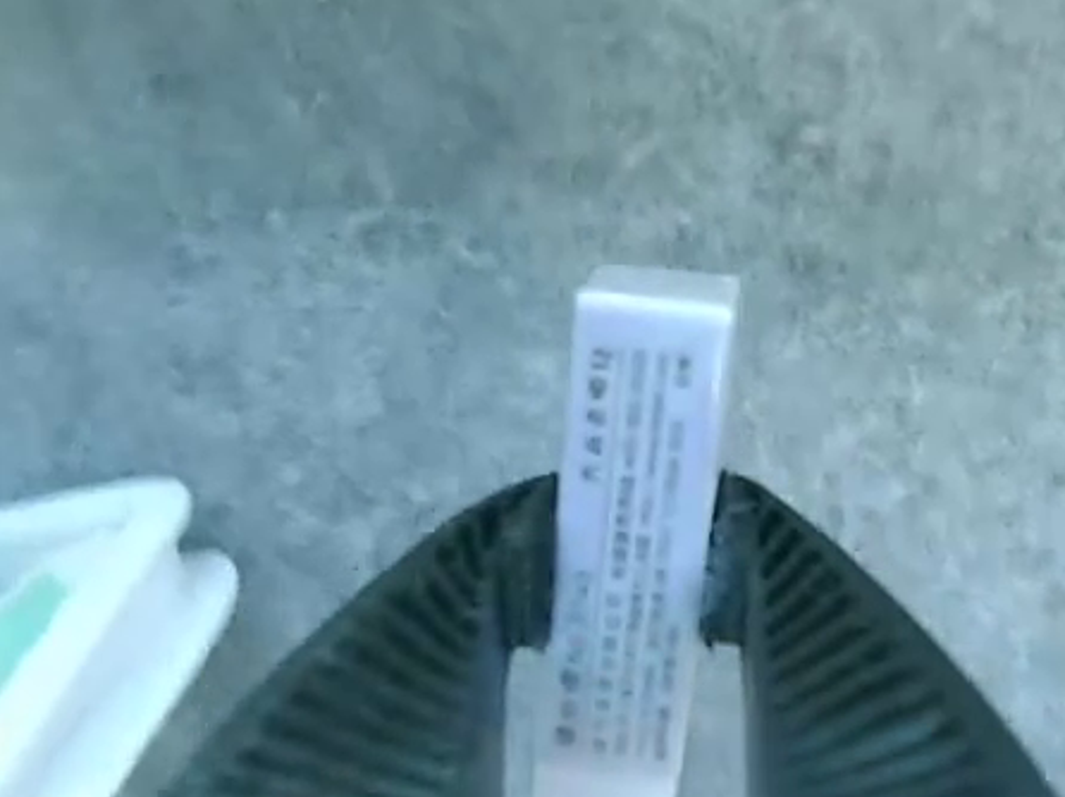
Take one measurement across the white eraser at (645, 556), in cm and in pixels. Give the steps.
Physical span ≈ 1.6 cm
Edge pixels: (556, 547), (706, 563)
Span in pixels = √((706 - 556)² + (563 - 547)²) = 151 px
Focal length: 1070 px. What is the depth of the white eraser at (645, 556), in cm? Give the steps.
Depth = focal length × physical span / span in pixels = 1070 × 1.6 / 151 = 11.3 cm
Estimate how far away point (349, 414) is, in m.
0.204
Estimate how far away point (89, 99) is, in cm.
20.5
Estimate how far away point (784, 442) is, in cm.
19.6
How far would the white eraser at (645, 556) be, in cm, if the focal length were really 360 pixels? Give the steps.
Depth = focal length × physical span / span in pixels = 360 × 1.6 / 151 = 3.8 cm
